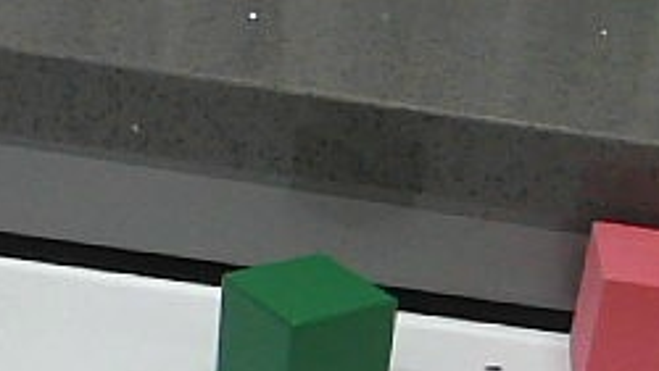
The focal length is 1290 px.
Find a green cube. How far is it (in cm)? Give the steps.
Pixel: (304, 324)
Opposite edges: (221, 342), (389, 352)
Apparent size = sqrt((389 - 221)**2 + (352 - 342)**2) = 168 px
True size ~ 6.3 cm
Distance = focal length * true size / apparent size = 1290 * 6.3 / 168 = 48.4 cm
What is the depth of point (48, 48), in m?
0.549
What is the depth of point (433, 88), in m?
0.573
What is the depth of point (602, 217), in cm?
56.3
